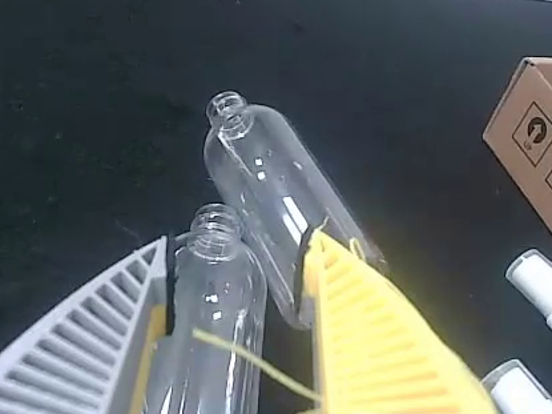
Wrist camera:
What's the camera depth reading for the point at (250, 352)? A rough figure will do.
Measured from the camera, the point at (250, 352) is 215 mm away.
What's the distance from my viewpoint to the point at (309, 39)? A rough figure will do.
The camera sees the point at (309, 39) at a depth of 378 mm.
Need depth of the point at (366, 75) from the camera. A rough figure will do.
The scene depth at the point at (366, 75) is 364 mm.
